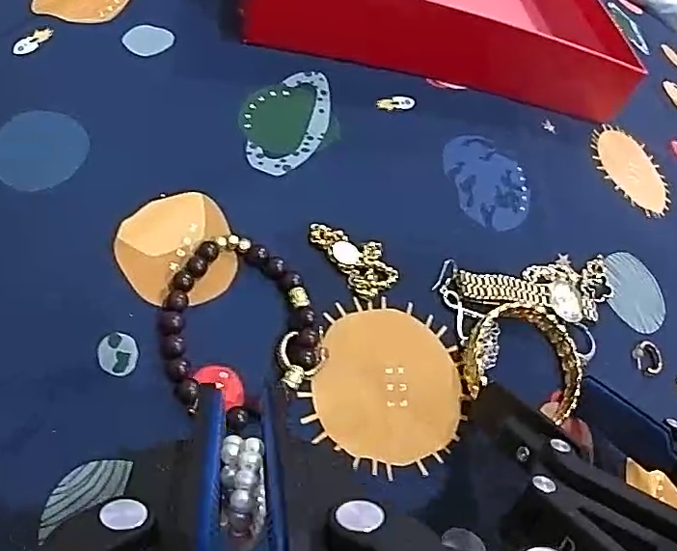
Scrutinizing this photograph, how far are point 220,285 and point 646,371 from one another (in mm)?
210

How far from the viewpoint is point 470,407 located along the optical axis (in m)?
0.222

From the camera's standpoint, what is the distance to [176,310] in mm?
196

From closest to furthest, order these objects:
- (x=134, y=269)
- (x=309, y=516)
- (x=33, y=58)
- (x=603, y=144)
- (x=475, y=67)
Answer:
(x=309, y=516) → (x=134, y=269) → (x=33, y=58) → (x=475, y=67) → (x=603, y=144)

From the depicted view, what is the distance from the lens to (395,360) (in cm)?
22.0

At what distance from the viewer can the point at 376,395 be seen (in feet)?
0.690

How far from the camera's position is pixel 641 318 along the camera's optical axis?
283 millimetres

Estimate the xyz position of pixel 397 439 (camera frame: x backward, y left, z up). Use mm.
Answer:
(-205, -22, -58)

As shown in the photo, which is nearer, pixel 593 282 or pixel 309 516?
pixel 309 516

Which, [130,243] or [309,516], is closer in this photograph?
[309,516]

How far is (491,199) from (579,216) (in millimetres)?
60

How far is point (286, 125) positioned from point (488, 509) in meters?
0.180

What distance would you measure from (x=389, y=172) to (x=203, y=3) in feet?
0.439

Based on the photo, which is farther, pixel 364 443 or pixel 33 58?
pixel 33 58

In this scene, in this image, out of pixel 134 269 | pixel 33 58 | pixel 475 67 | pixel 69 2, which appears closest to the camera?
pixel 134 269

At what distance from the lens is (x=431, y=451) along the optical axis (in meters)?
0.207

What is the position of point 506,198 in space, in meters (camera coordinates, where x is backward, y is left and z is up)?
(-0.283, -0.084, 0.037)

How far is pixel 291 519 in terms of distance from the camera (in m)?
0.079

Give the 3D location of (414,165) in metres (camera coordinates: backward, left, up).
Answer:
(-0.271, -0.036, 0.050)

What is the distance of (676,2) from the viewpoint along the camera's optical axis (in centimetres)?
52.6

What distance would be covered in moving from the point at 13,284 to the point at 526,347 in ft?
0.668

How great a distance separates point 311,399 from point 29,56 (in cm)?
19.3

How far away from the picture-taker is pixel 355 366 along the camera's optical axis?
0.700ft
